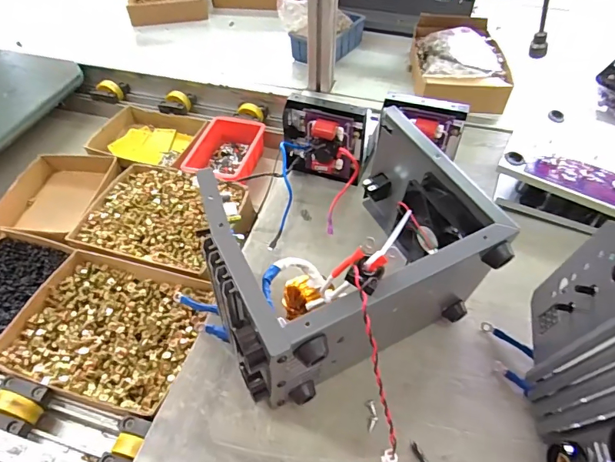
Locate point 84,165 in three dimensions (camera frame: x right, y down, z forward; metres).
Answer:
(-0.393, -0.115, 0.755)

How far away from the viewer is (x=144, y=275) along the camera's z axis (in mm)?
549

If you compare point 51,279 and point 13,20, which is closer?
point 51,279

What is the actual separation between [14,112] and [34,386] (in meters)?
0.505

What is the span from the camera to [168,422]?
402 millimetres

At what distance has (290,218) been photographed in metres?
0.571

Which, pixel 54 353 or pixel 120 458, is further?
pixel 54 353

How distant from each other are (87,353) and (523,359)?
46.8 cm

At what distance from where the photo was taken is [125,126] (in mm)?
801

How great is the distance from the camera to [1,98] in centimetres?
75.4

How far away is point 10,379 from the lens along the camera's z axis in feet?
1.505

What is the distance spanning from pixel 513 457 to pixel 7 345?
21.09 inches

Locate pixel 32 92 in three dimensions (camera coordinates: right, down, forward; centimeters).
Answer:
(-49.4, -24.8, 76.8)

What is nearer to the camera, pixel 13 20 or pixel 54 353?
pixel 54 353

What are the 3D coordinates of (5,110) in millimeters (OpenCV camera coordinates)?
(-517, -206, 731)

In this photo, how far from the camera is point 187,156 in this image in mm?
710

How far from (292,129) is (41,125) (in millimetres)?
518

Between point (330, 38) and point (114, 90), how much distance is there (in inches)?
17.16

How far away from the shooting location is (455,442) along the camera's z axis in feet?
1.243

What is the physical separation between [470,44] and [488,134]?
0.556 feet

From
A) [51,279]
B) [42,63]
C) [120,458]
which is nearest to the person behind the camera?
[120,458]

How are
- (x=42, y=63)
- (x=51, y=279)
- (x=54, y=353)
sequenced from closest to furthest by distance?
1. (x=54, y=353)
2. (x=51, y=279)
3. (x=42, y=63)

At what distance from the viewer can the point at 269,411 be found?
1.324ft
